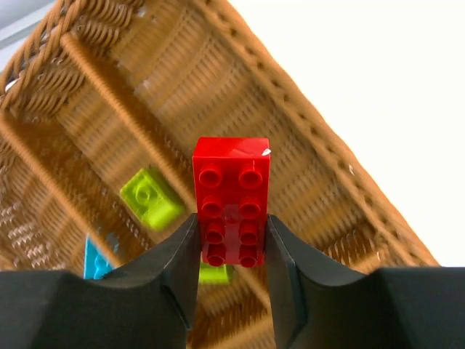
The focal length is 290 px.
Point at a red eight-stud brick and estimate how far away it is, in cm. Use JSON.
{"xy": [232, 182], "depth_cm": 12.0}
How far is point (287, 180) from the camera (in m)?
0.24
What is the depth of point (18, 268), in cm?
25.6
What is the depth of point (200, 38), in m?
0.23
